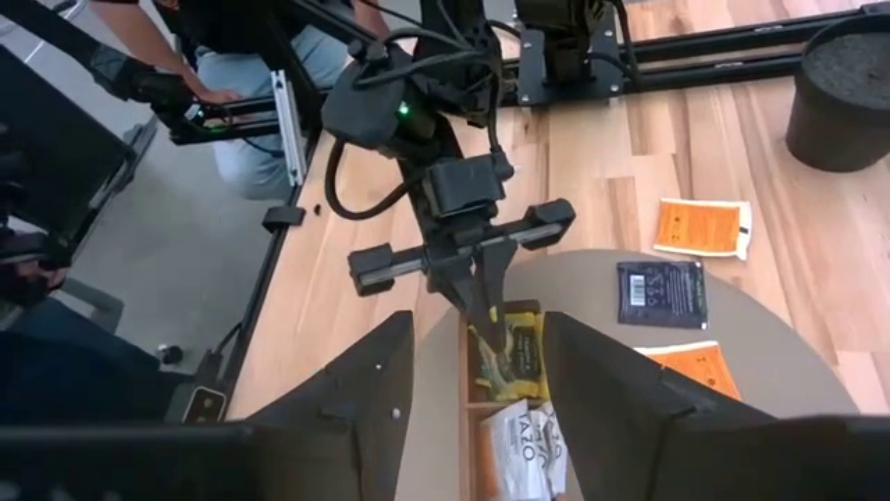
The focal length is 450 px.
Which direction, left or right, do you sweep the dark blue tea packet at pixel (662, 301) to get it closer to the gripper, as the camera sees it? Return JSON. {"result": "left"}
Which way should the gripper drift, left or right, to bump into the orange packet at pixel (702, 227)? Return JSON. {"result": "right"}
